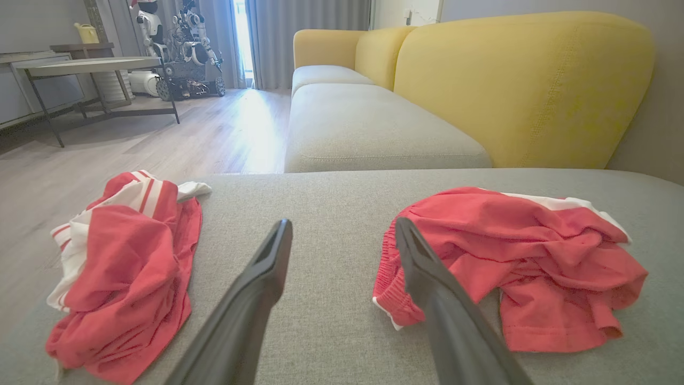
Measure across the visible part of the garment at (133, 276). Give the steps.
Real size ≈ 10.9 cm
Edge pixels: (62, 265), (187, 286)
Apparent size = √((187 - 62)² + (286 - 265)²) = 127 px
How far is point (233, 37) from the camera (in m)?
3.191
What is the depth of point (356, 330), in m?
0.215
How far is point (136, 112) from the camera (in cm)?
197.5
